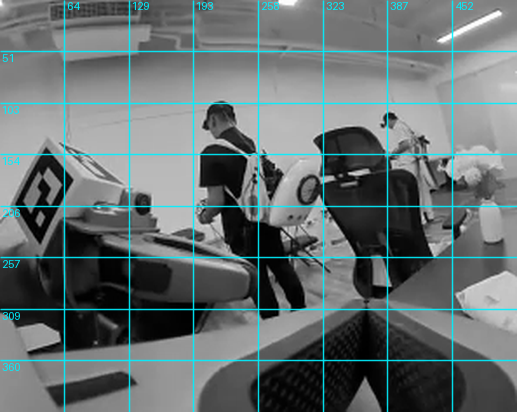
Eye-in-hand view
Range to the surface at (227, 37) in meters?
2.95
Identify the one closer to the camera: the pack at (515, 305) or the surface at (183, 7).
pack at (515, 305)
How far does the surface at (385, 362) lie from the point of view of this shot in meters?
0.08
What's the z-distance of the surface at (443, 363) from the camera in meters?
0.05
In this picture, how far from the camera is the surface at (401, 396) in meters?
0.07
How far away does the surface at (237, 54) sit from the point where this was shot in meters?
3.49
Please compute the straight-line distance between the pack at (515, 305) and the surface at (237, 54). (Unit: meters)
4.01
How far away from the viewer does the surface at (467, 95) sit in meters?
3.72
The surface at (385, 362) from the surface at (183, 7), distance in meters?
3.51
